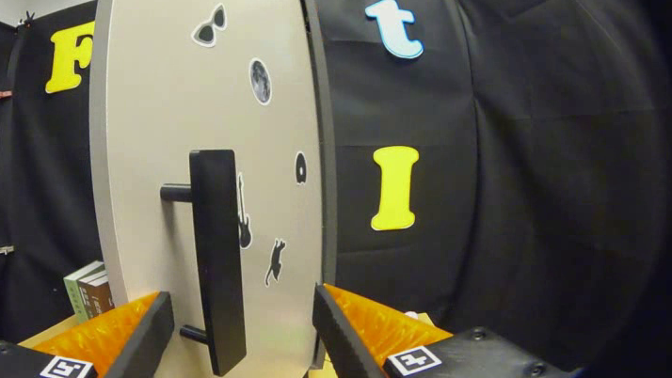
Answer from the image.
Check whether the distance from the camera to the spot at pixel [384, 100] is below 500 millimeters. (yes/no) no
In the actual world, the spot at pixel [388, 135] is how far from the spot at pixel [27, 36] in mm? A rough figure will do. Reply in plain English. It's about 1558 millimeters.
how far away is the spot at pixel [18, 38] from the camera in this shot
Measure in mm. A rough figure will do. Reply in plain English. The camera is 611 millimeters from the spot at pixel [18, 38].
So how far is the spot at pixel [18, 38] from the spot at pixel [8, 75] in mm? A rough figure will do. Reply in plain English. I get 223 millimeters.
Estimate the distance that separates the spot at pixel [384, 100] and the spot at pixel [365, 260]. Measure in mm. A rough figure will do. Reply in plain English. approx 634 millimeters
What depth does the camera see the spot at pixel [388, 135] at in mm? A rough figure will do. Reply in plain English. About 1036 millimeters.
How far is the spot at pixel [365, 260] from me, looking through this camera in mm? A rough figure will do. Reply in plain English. Its depth is about 1076 millimeters.
